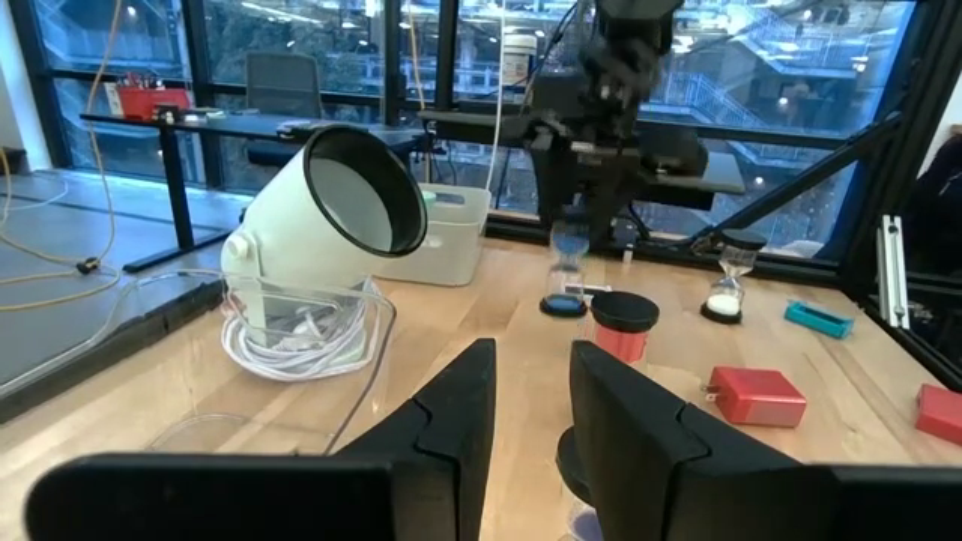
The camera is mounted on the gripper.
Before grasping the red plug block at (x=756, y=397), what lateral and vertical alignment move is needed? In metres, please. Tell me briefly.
Roughly 0.199 m right and 0.160 m down.
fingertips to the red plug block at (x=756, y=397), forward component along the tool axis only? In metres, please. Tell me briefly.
Roughly 0.223 m.
